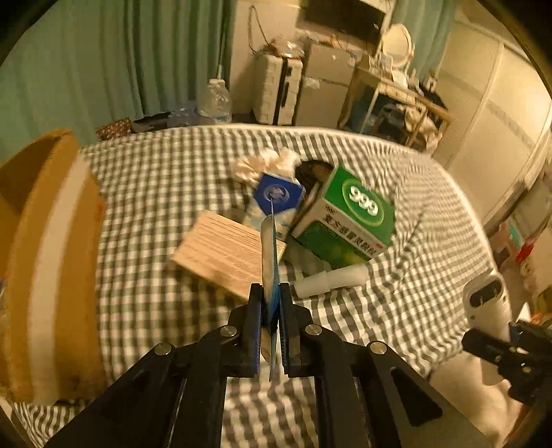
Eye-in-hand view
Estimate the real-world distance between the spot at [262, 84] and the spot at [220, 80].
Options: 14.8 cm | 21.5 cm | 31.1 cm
31.1 cm
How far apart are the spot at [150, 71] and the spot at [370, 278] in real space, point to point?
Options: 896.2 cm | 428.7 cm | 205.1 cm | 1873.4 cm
205.1 cm
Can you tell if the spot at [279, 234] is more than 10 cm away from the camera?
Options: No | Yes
Yes
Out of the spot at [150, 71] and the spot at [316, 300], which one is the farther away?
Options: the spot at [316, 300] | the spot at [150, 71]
the spot at [150, 71]
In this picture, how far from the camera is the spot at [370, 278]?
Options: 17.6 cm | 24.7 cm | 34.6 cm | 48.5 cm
24.7 cm
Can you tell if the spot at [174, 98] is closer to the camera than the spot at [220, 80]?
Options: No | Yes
No
